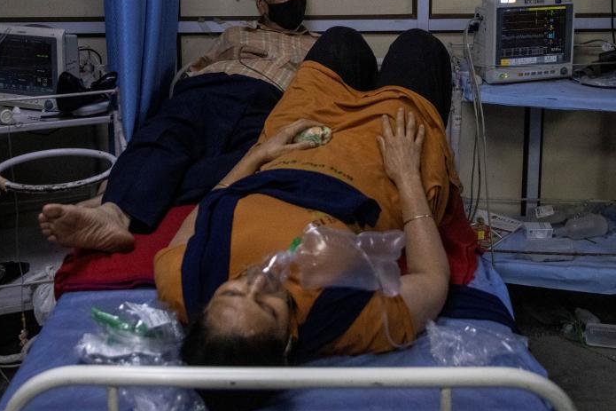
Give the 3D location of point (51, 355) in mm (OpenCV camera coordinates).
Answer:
(-511, 299, 1963)

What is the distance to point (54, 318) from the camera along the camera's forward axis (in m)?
2.16

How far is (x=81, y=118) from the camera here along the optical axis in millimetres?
3006

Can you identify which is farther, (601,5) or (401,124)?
(601,5)

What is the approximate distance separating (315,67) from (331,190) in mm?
620

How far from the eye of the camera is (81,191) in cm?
371

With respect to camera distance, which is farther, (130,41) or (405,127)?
(130,41)

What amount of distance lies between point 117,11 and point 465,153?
55.6 inches

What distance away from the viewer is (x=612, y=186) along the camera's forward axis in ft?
12.0

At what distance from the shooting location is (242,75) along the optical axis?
317 centimetres

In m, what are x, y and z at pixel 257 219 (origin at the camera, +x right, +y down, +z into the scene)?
(-0.11, 0.03, 2.13)

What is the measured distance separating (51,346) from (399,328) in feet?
2.32

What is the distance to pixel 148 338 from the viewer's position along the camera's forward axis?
1909 mm

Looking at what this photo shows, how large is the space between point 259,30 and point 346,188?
126 centimetres

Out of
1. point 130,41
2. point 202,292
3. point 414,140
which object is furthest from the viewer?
point 130,41

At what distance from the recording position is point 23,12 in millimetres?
3573

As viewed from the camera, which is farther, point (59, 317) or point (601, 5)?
point (601, 5)

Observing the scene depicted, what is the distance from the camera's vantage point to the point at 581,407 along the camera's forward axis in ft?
9.25

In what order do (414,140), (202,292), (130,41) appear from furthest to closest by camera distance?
(130,41) → (414,140) → (202,292)

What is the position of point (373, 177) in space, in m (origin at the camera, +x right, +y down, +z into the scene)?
(0.16, -0.07, 2.39)

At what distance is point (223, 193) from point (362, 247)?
0.40 meters

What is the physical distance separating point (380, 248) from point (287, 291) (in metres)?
0.26

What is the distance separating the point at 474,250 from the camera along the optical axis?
2.56 m
